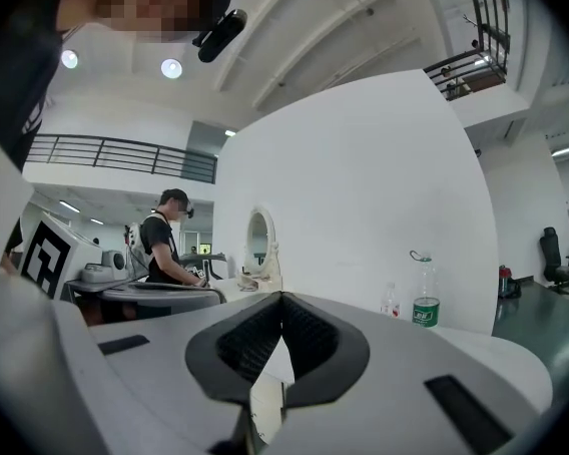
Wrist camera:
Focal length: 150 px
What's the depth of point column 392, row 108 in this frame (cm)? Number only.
62
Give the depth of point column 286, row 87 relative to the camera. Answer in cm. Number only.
382
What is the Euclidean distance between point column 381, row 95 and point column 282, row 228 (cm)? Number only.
123
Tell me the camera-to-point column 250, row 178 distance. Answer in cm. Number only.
192
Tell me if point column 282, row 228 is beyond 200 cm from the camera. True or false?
False
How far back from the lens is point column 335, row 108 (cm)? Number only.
93
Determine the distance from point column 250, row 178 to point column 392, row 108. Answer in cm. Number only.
168
